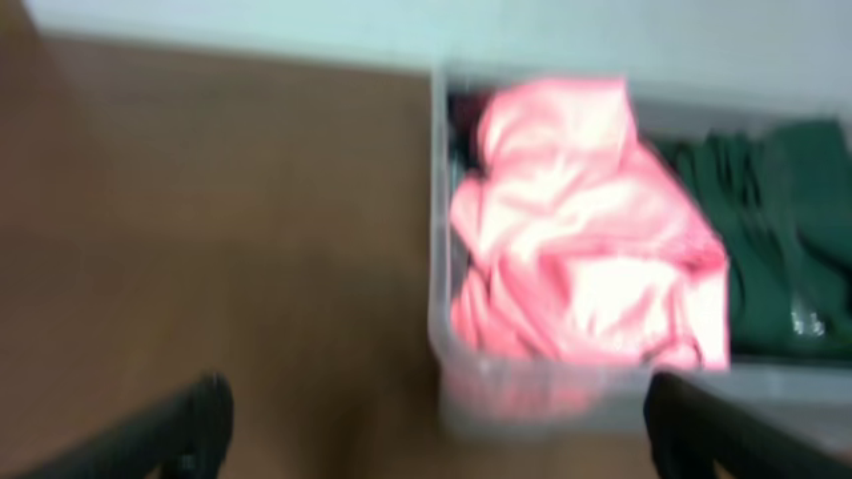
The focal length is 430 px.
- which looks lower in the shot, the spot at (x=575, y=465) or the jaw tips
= the spot at (x=575, y=465)
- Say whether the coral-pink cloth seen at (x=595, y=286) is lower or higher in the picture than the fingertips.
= higher
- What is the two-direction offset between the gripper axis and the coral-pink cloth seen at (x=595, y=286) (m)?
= right: 0.080, down: 0.038
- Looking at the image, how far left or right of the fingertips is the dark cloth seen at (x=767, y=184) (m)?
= right: 0.209
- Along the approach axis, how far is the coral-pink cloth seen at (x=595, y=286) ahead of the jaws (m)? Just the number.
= 0.105
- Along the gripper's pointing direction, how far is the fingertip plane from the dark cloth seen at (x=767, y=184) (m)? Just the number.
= 0.183
